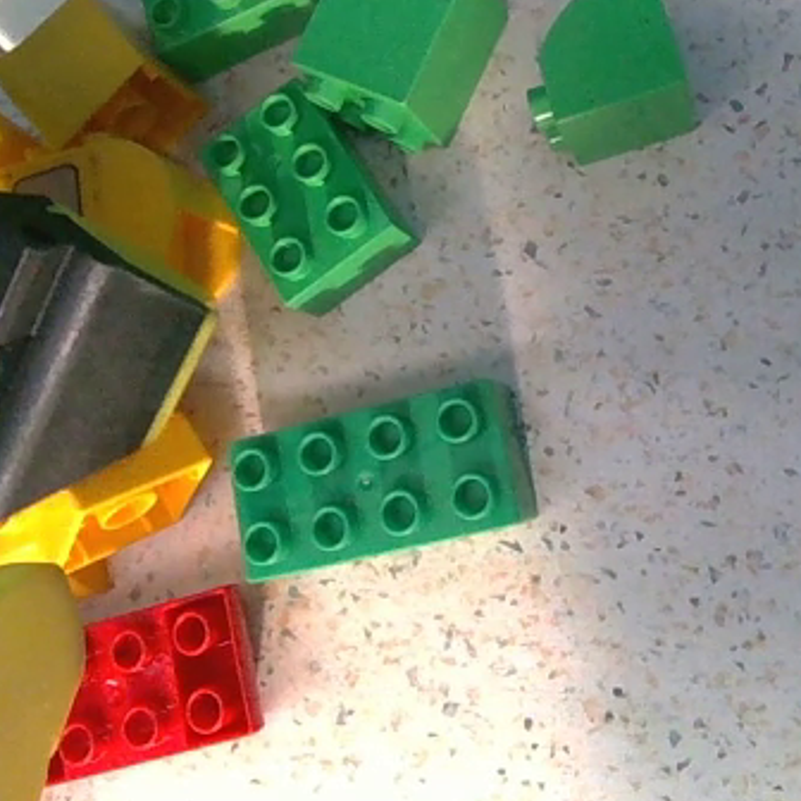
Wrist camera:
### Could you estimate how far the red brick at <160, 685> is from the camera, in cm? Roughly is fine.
The camera is 21 cm from the red brick at <160, 685>.

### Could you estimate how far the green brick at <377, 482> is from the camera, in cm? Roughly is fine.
The camera is 20 cm from the green brick at <377, 482>.

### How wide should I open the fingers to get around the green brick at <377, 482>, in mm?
Approximately 31 mm.

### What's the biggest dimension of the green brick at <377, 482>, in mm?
That's around 65 mm.

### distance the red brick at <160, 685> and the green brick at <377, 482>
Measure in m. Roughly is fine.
That's roughly 0.07 m.

